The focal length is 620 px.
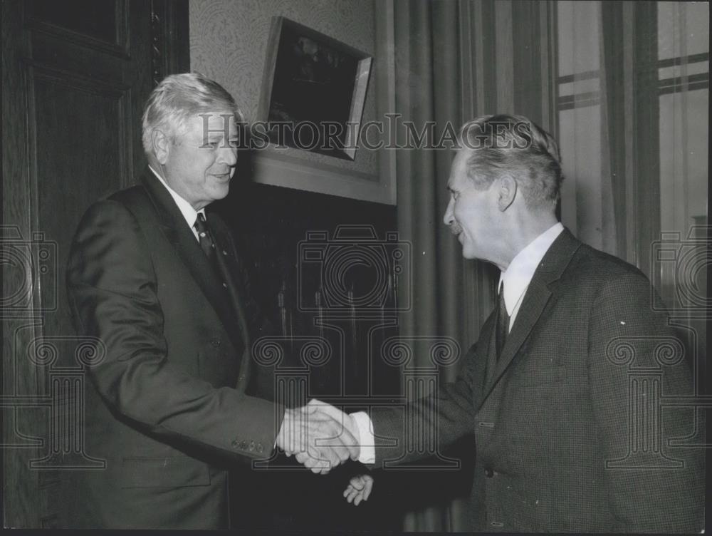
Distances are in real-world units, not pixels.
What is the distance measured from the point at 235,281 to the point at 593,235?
5.04 feet

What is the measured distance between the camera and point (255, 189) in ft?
6.27

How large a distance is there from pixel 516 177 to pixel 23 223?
1.06 meters

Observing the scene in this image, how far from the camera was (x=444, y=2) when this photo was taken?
2605 mm

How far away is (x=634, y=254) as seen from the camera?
2.38 metres

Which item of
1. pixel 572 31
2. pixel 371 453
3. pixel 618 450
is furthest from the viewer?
pixel 572 31

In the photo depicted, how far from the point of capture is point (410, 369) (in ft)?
8.79

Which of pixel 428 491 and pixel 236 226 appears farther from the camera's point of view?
pixel 428 491

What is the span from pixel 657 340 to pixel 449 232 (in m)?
1.54

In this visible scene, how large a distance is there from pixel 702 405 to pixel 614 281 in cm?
56

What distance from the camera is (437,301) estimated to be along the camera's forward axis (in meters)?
2.67

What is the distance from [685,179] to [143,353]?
200 cm

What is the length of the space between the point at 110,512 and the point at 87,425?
18 centimetres

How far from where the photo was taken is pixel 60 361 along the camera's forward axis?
1.29m

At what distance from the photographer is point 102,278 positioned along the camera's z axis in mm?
1246

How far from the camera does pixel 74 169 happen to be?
4.41 feet

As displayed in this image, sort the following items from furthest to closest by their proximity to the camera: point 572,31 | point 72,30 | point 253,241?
point 572,31
point 253,241
point 72,30

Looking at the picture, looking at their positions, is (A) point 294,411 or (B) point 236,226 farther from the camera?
(B) point 236,226

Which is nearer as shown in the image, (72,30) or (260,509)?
(72,30)

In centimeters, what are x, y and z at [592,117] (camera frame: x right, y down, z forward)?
(92, -58, 242)

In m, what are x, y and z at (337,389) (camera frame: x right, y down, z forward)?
(-0.07, 0.45, 2.29)

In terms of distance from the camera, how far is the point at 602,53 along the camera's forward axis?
238 cm

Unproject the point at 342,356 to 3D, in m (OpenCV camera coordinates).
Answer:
(-0.05, 0.34, 2.35)
